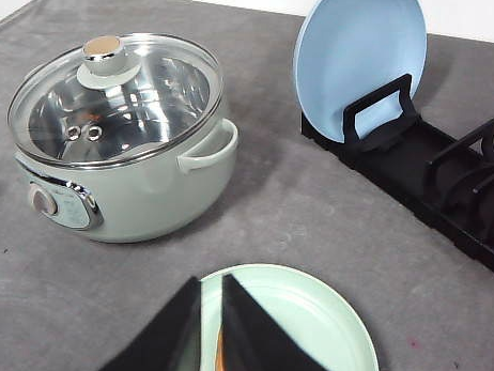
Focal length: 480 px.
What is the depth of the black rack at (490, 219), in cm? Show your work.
Physical span ≈ 12.6 cm
Opposite edges: (418, 217), (490, 120)
Span in pixels = √((490 - 418)² + (217 - 120)²) = 121 px
Depth = focal length × physical span / span in pixels = 480 × 12.6 / 121 = 50.0 cm
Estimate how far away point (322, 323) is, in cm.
45.5
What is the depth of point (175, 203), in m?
0.507
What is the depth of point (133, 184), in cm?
47.1
